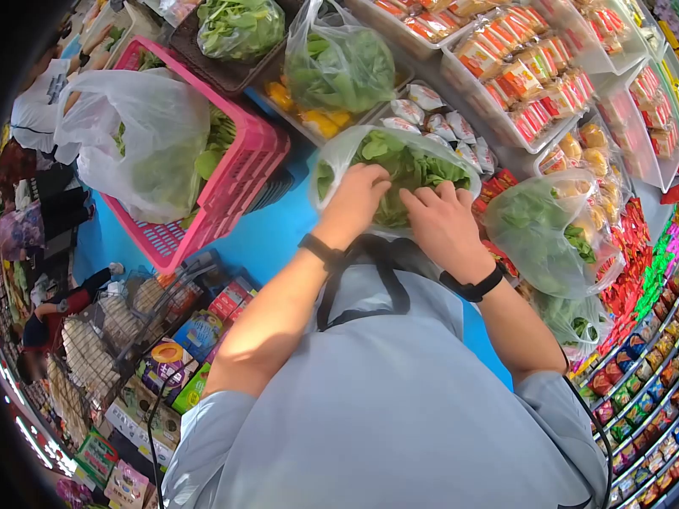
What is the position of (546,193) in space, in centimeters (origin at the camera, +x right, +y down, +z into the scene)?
(34.3, -10.7, 33.0)

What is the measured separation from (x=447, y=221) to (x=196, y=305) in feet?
5.614

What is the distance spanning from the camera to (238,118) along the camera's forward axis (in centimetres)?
41.3

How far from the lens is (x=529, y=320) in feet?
1.009

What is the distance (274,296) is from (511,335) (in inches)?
13.97

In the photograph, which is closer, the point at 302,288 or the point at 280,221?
the point at 302,288

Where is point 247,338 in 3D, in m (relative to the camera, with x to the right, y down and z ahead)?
(-0.129, 0.114, 0.333)

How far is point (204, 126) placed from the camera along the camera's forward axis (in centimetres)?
51.1

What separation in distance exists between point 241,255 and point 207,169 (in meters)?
1.090

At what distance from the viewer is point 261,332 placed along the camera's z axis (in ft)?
1.105

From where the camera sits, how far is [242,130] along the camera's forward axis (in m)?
0.419

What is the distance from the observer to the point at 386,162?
44.5 cm

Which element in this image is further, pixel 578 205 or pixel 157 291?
pixel 157 291

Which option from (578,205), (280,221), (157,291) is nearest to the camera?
(578,205)

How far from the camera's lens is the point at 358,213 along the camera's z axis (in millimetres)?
382

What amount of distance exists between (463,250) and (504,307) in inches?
4.23

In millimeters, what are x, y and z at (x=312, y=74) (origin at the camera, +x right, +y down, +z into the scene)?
(-60, -319, 384)

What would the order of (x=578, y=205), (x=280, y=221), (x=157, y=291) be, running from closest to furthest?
(x=578, y=205) → (x=157, y=291) → (x=280, y=221)

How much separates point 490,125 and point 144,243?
0.893 meters

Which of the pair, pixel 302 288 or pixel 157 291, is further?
pixel 157 291

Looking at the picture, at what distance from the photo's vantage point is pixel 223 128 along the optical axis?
0.587 metres

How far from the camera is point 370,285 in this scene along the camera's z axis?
1.573 ft

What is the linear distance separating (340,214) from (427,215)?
0.126m
